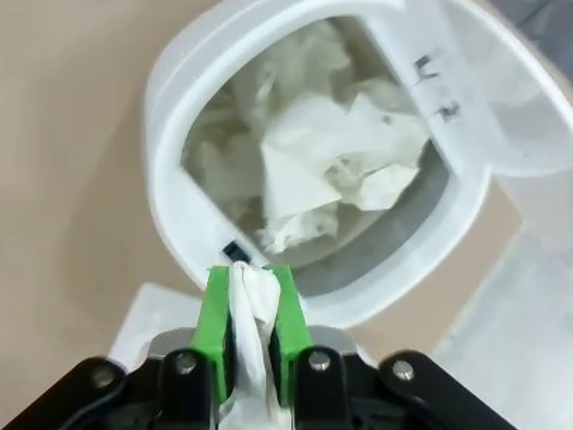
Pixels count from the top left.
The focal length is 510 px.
Question: Work out how far the crumpled paper at (x=251, y=317) is from the camera's viewpoint. Answer in cm. Round it.
Answer: Roughly 13 cm.

Question: Let me know the depth of the spot at (x=572, y=59). Answer in cm. Round it.
Answer: Roughly 146 cm.

Question: Of the spot at (x=62, y=47) and the spot at (x=245, y=365), which sits deeper in the scene?
Answer: The spot at (x=62, y=47).

Question: Along the viewing direction, how far away is the spot at (x=406, y=151)? Answer in cm. Round it.
Answer: Roughly 23 cm.

Question: please estimate depth for the spot at (x=235, y=43)
Answer in cm. Round it.
Answer: Roughly 16 cm.

